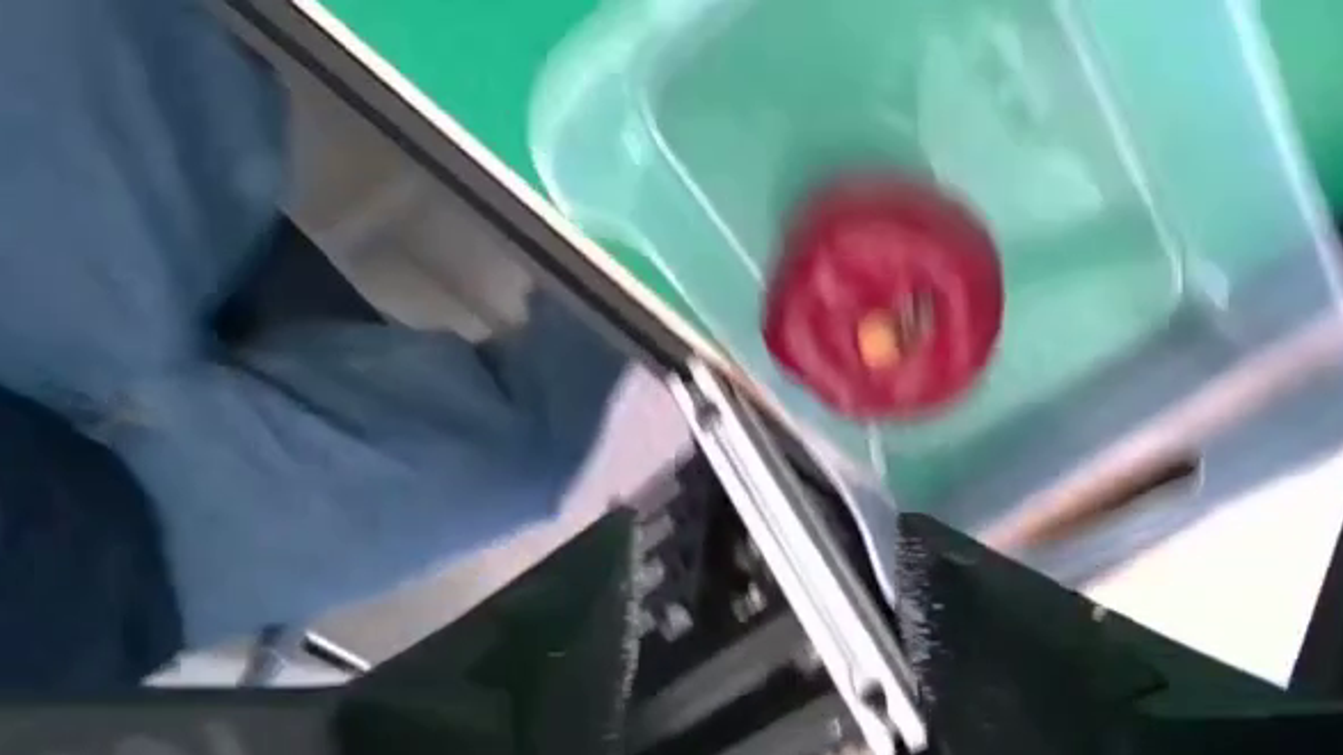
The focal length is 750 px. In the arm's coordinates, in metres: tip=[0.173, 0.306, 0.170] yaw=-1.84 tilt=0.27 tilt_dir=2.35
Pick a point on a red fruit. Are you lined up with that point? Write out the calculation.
Red fruit: at (881, 298)
Going straight down, the gripper lands at: (798, 287)
Gap right in the picture ≈ 0.019 m
Gap up in the picture ≈ 0.002 m
Picture right, in the arm's axes = (cos(yaw), sin(yaw)) = (cos(-1.84), sin(-1.84)) = (-0.266, -0.964)
Picture up, in the arm's axes = (-sin(yaw), cos(yaw)) = (0.964, -0.266)
Move = gap right × picture right + gap up × picture up = 0.019 × (-0.266, -0.964) + 0.002 × (0.964, -0.266) = (-0.003, -0.019) m
Goal = tip + move = (0.173, 0.306) + (-0.003, -0.019) = (0.170, 0.287) m
Length of the move = √((-0.003)² + (-0.019)²) = 0.019 m
Lined up (within 0.02 m)? 0.019 < 0.02, so yes
